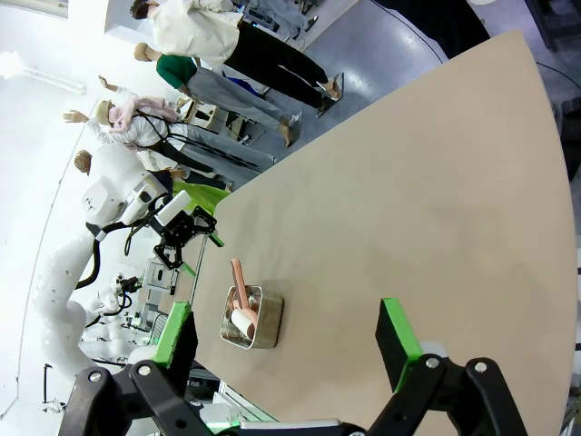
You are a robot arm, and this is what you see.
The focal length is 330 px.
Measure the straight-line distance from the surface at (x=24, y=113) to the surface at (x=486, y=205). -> 431.7 cm
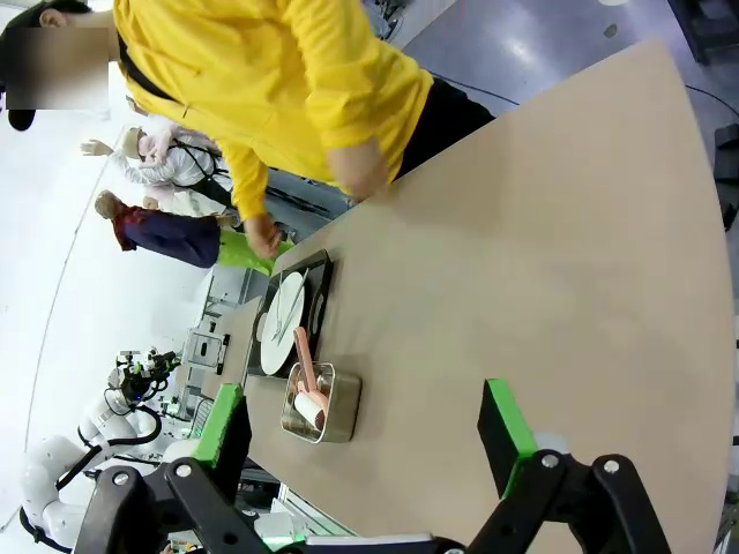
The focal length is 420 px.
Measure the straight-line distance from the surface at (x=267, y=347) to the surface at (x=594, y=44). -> 178.7 cm
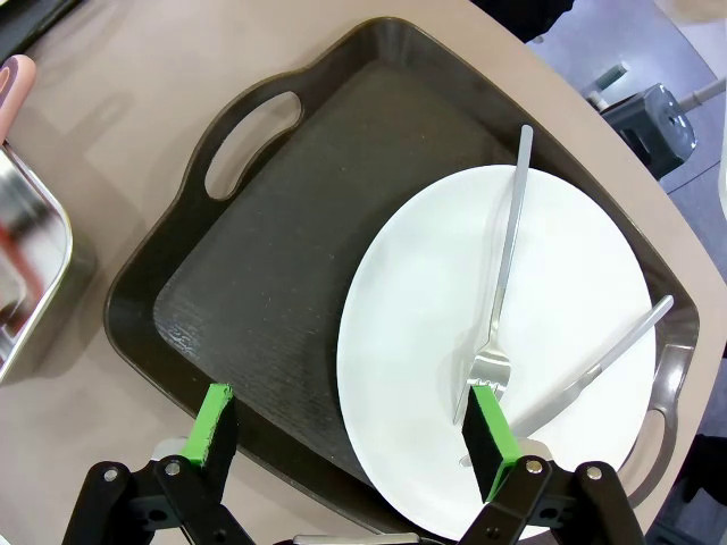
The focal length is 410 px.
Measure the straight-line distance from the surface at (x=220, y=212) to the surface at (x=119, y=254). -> 7.0 cm
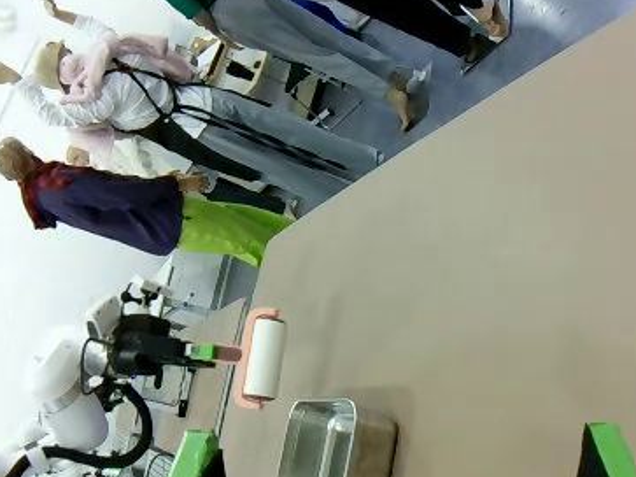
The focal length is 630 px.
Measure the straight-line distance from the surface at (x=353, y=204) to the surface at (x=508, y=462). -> 55.6 cm
